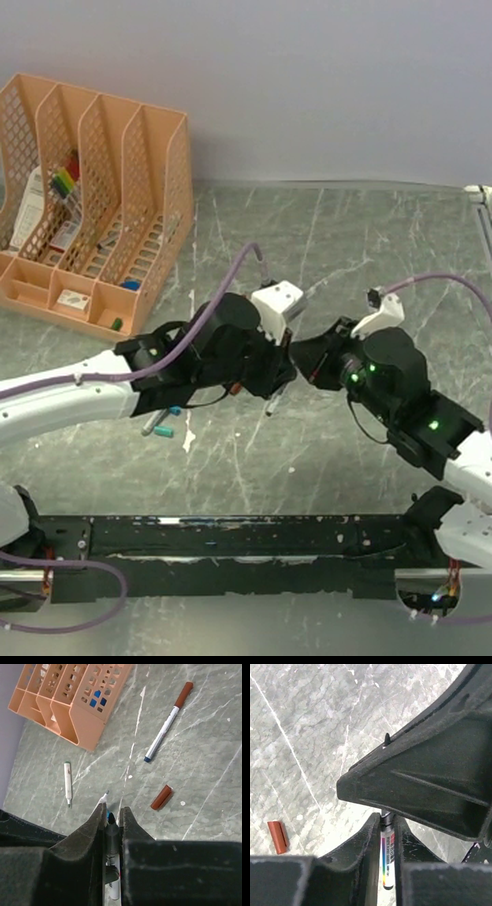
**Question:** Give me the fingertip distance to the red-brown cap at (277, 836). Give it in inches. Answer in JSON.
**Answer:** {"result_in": 7.5}

